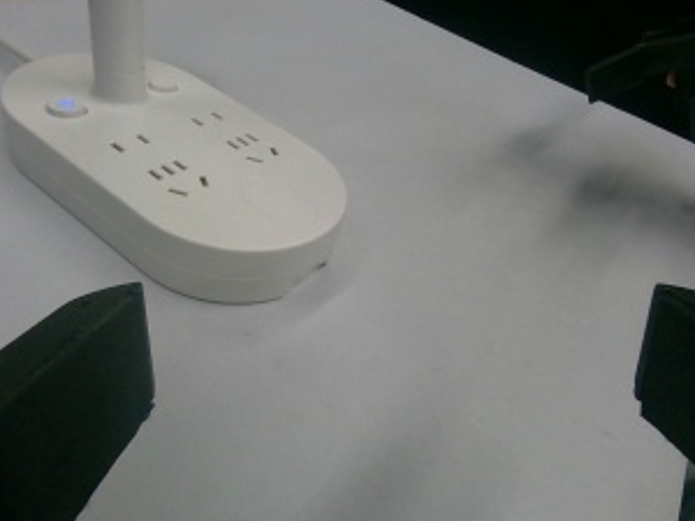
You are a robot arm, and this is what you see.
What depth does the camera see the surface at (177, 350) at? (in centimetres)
18.2 centimetres
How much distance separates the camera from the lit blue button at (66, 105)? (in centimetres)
22.3 centimetres
